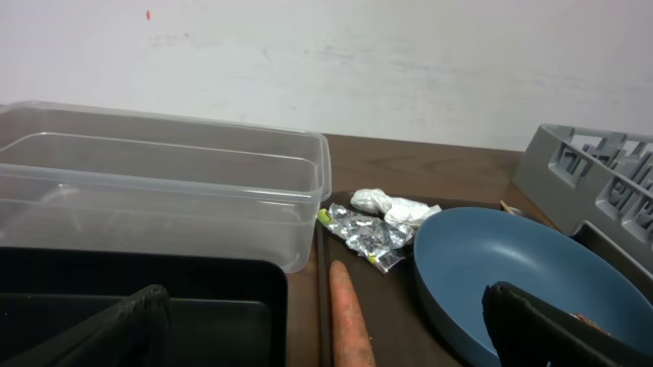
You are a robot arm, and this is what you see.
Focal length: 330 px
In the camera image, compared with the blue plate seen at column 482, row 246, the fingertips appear lower.
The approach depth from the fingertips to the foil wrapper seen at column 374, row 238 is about 21.8 centimetres.
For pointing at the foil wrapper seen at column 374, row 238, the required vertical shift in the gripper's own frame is down.
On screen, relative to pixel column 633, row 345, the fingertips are higher.
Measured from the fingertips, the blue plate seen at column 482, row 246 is 32.1 centimetres away.
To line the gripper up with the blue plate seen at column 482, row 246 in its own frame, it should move 16.9 centimetres to the right and 15.0 centimetres down.
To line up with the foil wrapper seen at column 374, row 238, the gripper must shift right.
